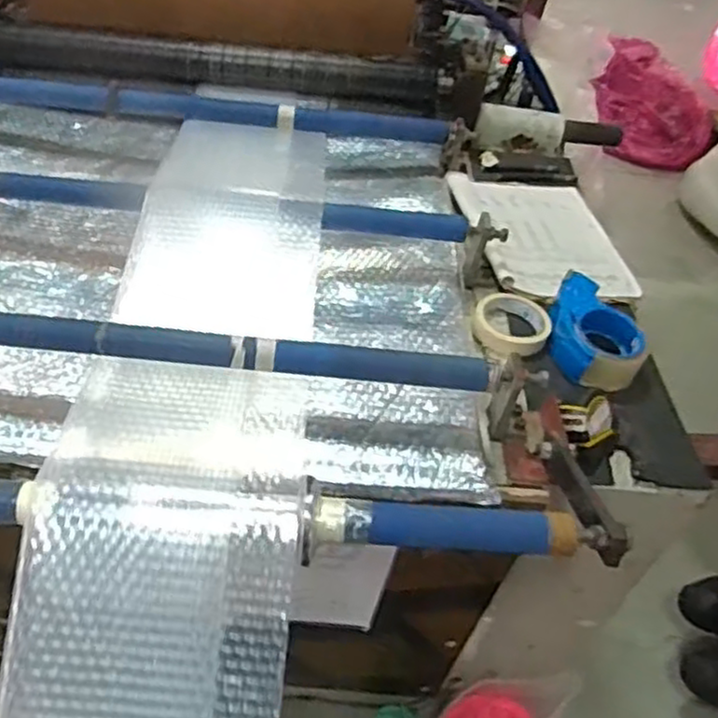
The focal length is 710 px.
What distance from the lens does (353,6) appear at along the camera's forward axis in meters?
1.265

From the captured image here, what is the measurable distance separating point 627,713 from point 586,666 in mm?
104

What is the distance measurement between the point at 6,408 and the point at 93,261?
27.5cm

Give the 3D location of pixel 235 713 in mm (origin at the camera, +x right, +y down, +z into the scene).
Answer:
(-100, 284, 575)

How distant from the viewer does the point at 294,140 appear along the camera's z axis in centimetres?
112.2

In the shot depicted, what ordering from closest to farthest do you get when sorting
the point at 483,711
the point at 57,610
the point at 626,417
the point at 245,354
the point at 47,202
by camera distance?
the point at 57,610
the point at 245,354
the point at 626,417
the point at 47,202
the point at 483,711

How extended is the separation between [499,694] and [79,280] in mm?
975

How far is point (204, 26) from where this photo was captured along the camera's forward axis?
4.372 ft

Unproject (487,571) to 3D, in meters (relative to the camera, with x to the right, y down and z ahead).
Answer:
(0.158, 0.264, 0.922)

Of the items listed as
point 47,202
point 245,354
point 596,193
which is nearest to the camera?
point 245,354

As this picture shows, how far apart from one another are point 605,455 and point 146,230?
23.49 inches

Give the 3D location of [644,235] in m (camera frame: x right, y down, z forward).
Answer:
(0.831, -0.365, 2.165)

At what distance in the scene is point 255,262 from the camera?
0.854m

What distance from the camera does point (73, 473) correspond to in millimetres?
605

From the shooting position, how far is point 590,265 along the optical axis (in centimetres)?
105.8

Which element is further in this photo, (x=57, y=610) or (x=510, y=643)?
(x=510, y=643)

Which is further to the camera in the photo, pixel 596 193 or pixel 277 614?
pixel 596 193

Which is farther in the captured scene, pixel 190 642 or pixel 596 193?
pixel 596 193

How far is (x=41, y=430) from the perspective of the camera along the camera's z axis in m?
0.745

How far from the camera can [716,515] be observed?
140.1cm

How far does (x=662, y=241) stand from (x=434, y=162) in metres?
1.147

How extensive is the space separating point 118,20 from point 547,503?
1155 millimetres

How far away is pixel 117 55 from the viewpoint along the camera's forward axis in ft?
3.952
